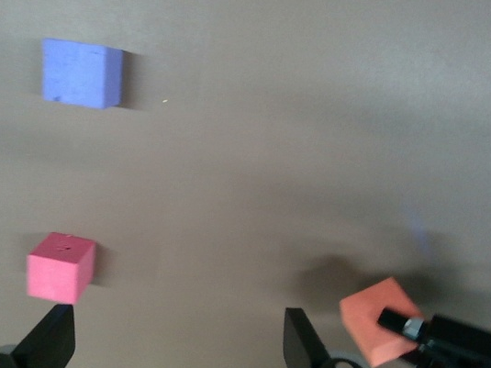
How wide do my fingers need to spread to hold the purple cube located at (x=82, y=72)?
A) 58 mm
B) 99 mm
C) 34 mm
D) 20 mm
A) 58 mm
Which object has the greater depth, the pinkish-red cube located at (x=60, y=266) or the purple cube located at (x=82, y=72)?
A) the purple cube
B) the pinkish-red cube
B) the pinkish-red cube
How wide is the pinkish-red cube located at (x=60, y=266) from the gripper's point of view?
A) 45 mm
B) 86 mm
B) 86 mm
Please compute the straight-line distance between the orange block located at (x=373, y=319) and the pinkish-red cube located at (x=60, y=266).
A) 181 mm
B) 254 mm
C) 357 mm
C) 357 mm
